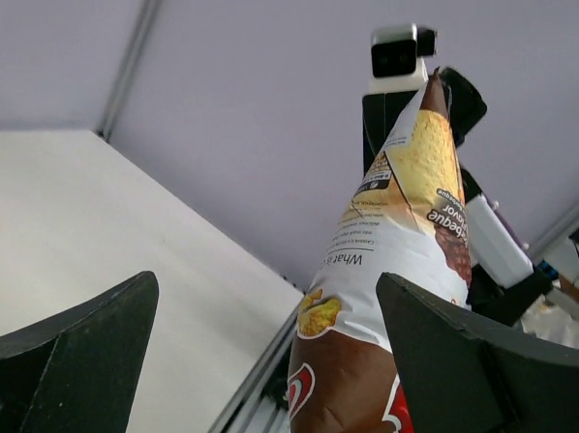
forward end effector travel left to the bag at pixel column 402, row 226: 7 cm
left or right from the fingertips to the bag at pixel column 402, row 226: right
